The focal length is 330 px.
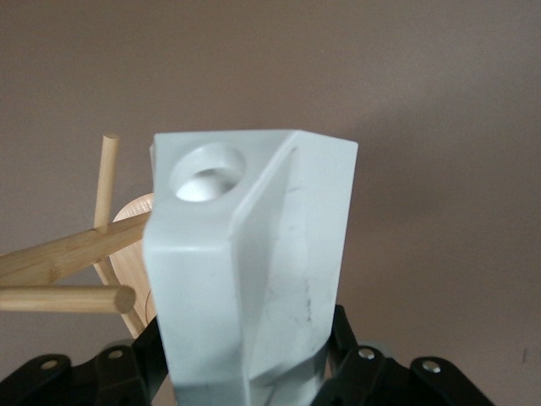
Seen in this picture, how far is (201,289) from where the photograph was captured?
84mm

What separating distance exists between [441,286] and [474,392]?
35.0cm

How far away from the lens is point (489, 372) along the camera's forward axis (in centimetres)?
41.5

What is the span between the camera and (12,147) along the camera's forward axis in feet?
1.215

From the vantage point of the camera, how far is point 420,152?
1.277ft

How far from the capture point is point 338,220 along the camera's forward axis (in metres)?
0.126

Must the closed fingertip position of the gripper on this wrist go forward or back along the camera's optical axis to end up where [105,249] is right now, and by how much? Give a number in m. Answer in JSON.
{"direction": "forward", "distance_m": 0.051}

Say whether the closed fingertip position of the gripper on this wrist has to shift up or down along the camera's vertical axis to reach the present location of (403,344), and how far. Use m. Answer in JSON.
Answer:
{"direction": "down", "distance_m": 0.111}

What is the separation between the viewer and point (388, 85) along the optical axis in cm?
38.1

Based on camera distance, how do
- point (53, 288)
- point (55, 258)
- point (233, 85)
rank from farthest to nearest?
point (233, 85) → point (55, 258) → point (53, 288)

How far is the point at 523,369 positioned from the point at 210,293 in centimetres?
50.8

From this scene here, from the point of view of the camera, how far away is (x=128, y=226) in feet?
0.799

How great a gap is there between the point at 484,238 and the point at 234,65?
1.201 ft

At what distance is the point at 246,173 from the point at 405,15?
1.277 ft

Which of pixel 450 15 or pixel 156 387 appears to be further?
pixel 450 15

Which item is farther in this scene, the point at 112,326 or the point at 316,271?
the point at 112,326

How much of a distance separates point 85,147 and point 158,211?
0.352 meters

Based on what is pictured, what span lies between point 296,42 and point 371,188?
19.0 centimetres

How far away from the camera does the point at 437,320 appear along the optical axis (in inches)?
16.02

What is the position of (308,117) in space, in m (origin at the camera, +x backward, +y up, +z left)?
(-0.381, 0.103, -0.042)

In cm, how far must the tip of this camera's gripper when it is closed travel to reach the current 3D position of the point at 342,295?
25.8

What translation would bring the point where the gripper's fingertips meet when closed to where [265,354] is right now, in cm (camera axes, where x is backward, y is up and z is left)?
(4.6, 0.9, -0.8)

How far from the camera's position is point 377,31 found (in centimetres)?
37.6

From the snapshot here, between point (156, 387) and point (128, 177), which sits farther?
point (128, 177)

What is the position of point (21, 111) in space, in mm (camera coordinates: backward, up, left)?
(-367, 108, 285)

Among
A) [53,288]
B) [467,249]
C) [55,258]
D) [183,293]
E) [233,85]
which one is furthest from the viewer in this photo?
[467,249]

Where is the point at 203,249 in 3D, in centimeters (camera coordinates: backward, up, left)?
(-7.8, -1.0, 1.7)
